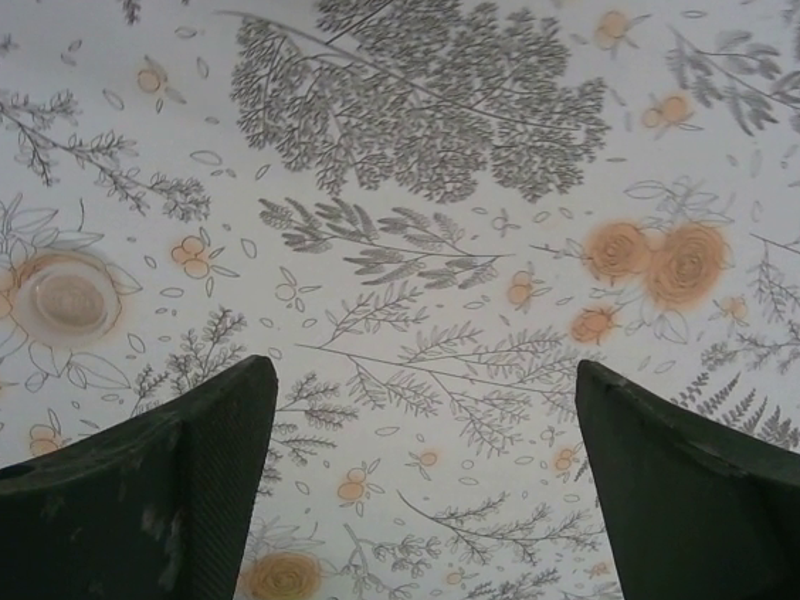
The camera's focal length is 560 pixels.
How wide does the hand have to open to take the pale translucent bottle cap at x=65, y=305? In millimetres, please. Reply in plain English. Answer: Width-wise, the pale translucent bottle cap at x=65, y=305 comes in at 40 mm.
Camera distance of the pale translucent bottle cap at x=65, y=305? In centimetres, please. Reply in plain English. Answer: The estimated depth of the pale translucent bottle cap at x=65, y=305 from the camera is 22.1 cm.
